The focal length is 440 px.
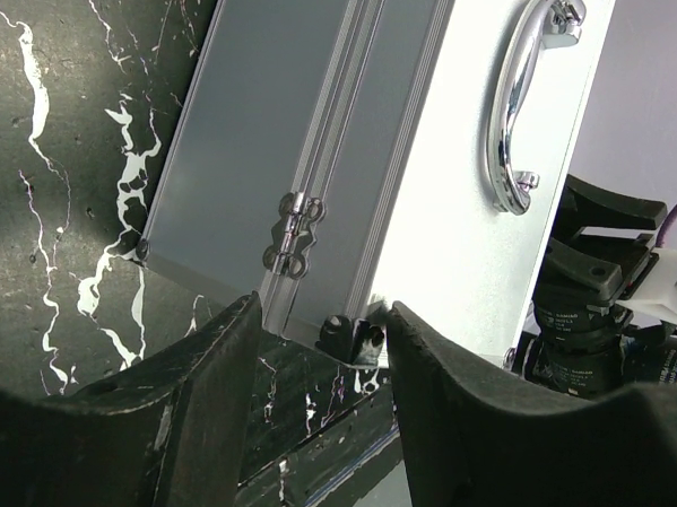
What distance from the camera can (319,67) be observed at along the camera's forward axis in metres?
0.170

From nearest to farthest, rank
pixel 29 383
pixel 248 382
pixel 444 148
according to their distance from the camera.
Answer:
pixel 248 382
pixel 444 148
pixel 29 383

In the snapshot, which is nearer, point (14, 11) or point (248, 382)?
point (248, 382)

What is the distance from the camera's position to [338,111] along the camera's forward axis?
0.525 ft

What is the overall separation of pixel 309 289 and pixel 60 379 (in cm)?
16.2

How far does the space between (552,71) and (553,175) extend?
0.054 metres

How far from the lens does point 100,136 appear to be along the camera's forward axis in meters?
0.217

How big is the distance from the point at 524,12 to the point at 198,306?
23.3cm

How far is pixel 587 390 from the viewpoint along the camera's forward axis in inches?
13.31

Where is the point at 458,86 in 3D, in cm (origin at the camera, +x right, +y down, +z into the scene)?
(4.1, -5.8, 15.3)

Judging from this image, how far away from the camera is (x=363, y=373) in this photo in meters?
0.435

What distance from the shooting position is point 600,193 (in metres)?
0.310

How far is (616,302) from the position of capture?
28.1 centimetres

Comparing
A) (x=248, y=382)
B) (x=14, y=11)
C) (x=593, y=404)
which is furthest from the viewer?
(x=14, y=11)

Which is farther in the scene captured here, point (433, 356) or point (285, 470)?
point (285, 470)

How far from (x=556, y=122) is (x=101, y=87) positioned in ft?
0.753

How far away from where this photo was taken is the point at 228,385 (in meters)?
0.102

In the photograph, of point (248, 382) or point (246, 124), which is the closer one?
point (248, 382)

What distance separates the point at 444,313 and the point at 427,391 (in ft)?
0.317

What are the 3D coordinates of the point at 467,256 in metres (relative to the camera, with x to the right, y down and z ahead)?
(0.053, 0.001, 0.185)

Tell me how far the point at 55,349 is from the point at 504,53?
9.84 inches

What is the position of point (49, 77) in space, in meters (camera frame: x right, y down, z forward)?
(-0.132, -0.080, 0.196)

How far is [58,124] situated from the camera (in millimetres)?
202
